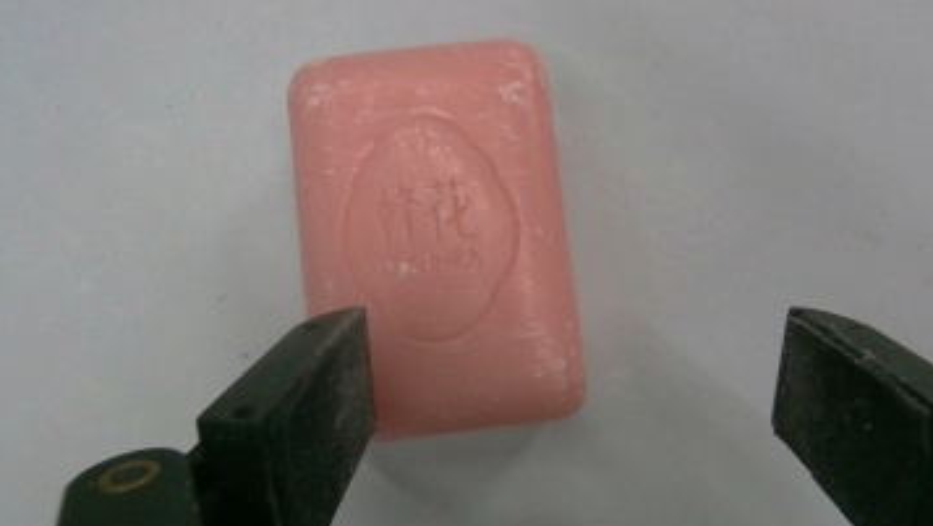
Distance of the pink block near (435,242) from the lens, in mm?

Estimated at 102 millimeters.

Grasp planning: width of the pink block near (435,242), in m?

About 0.048 meters across.

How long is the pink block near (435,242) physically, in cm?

My estimate is 7.0 centimeters.

